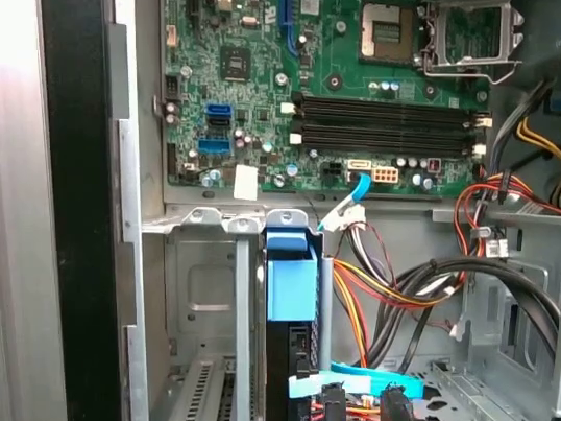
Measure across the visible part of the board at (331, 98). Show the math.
Physical size ≈ 24.3 cm
Opposite edges: (165, 98), (486, 98)
Size in pixels = 486 - 165 = 321 px
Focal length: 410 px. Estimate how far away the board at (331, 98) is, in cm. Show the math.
Distance = focal length * physical size / size in pixels = 410 * 24.3 / 321 = 31.0 cm
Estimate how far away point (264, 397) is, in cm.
18.9
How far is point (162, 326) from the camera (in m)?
0.303
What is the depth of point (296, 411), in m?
0.189
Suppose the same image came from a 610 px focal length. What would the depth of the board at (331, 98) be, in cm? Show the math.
Distance = focal length * physical size / size in pixels = 610 * 24.3 / 321 = 46.2 cm
